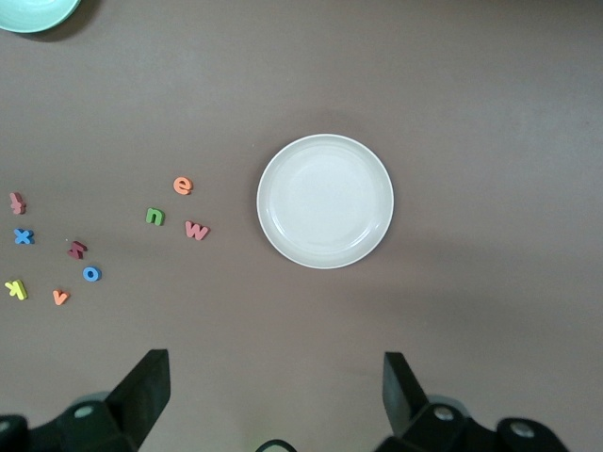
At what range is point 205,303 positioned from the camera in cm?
60.1

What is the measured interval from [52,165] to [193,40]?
0.293 m

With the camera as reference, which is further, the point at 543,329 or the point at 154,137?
the point at 543,329

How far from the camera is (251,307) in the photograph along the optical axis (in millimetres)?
599

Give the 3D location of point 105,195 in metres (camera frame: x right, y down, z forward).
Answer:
(-0.312, -0.051, 0.568)

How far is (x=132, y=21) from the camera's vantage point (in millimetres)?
512

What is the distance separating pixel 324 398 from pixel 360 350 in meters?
0.111

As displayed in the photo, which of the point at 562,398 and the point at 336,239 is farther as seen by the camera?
the point at 562,398

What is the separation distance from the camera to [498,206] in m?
0.547

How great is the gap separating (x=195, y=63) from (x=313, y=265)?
34.2 centimetres

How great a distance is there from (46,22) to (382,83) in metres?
0.478

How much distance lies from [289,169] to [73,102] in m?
0.340

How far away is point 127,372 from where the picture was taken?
0.635m

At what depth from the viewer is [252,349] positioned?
0.615 metres

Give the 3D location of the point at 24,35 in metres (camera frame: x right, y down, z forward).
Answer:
(-0.404, -0.278, 0.523)

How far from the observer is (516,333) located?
589 millimetres

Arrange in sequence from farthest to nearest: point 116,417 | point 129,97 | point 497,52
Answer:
1. point 129,97
2. point 497,52
3. point 116,417

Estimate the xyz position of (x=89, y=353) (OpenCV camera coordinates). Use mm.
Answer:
(-375, 220, 630)

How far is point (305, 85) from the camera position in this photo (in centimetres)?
52.2

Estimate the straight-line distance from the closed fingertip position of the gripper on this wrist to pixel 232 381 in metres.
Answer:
0.523

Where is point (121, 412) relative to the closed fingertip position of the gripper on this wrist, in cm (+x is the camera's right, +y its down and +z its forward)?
(-4.6, -0.2, -5.1)

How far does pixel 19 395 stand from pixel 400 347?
0.685 meters

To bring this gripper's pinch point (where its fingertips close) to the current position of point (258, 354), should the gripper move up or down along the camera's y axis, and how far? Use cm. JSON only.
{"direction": "down", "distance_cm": 15.6}

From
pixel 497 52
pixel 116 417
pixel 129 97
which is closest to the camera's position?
pixel 116 417

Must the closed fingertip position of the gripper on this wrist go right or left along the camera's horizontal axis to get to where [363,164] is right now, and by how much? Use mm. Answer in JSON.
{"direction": "right", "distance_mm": 97}

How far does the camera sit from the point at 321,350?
2.000 feet

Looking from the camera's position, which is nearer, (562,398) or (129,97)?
(129,97)
